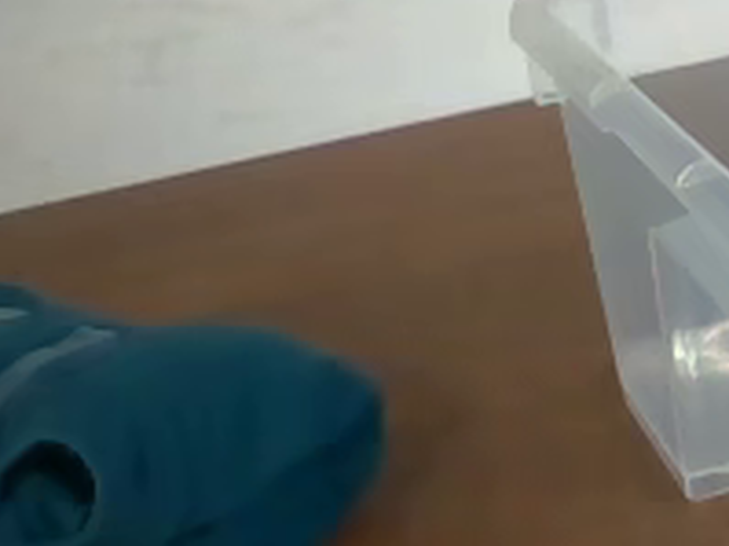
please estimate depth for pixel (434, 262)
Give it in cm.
Pixel (434, 262) has a depth from the camera of 50.0 centimetres.

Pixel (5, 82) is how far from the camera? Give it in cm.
Pixel (5, 82) is at a depth of 60.1 centimetres.

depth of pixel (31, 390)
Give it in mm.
The estimated depth of pixel (31, 390) from the camera is 328 millimetres.

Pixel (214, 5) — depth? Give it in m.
The range from the camera to pixel (214, 5) is 0.591 metres.

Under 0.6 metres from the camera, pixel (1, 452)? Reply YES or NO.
YES

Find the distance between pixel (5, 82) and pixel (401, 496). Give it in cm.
The vector from pixel (5, 82) to pixel (401, 496) has a length of 33.9 centimetres.

